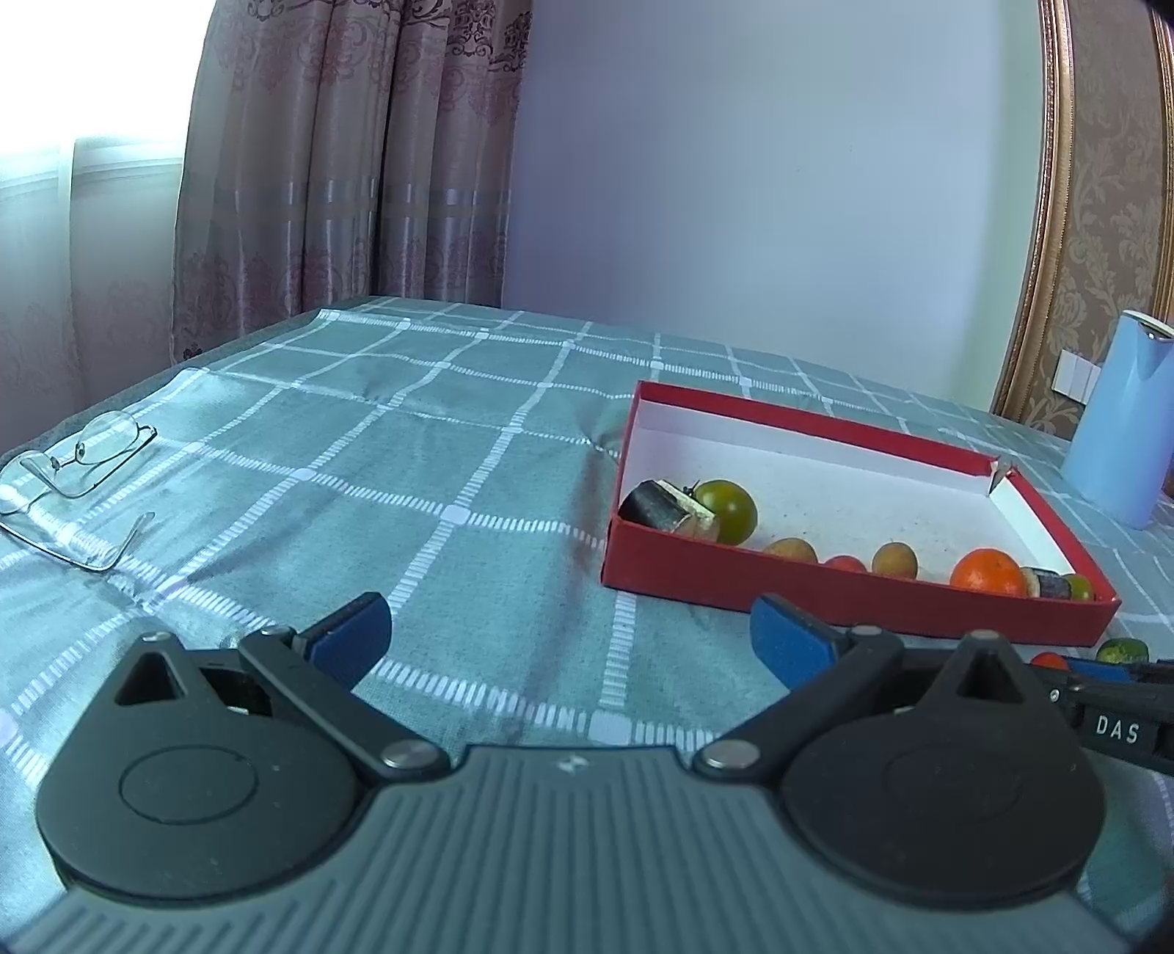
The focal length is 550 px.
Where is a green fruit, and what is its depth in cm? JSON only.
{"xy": [735, 511], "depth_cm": 24.8}
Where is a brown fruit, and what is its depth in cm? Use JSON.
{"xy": [894, 558], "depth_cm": 23.0}
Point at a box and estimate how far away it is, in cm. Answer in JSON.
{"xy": [829, 481], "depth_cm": 34.3}
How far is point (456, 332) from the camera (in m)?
0.554
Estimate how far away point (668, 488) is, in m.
0.243
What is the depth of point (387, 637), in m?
0.128
